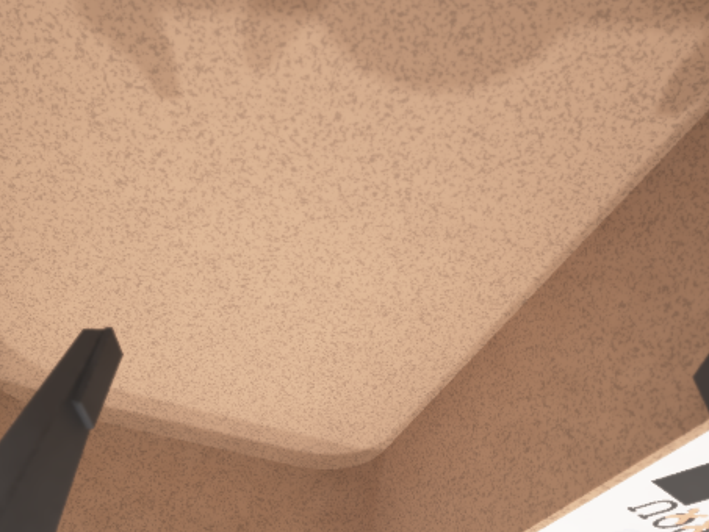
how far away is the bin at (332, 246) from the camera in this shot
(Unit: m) Along the camera's viewing axis, the bin at (332, 246) is 0.174 m out.
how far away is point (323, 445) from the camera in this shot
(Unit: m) Along the camera's viewing axis, point (323, 445) is 0.258 m out.
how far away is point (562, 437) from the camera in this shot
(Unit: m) Along the camera's viewing axis, point (562, 437) is 0.153 m out.
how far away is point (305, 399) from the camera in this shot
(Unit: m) Along the camera's viewing axis, point (305, 399) is 0.233 m out.
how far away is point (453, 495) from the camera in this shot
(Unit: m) Along the camera's viewing axis, point (453, 495) is 0.194 m out.
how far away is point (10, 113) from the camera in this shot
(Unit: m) Along the camera's viewing axis, point (10, 113) is 0.146 m out.
